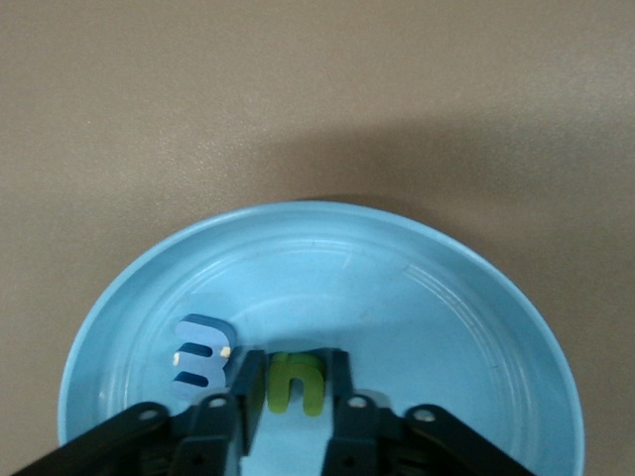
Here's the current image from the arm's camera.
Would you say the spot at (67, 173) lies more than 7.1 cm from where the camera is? Yes
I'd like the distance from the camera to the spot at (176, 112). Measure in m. 0.150 m
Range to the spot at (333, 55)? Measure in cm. 14.3 cm
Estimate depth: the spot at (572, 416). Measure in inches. 5.4 in
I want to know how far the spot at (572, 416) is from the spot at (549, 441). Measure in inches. 0.7 in
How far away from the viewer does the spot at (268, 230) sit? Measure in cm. 14.2 cm
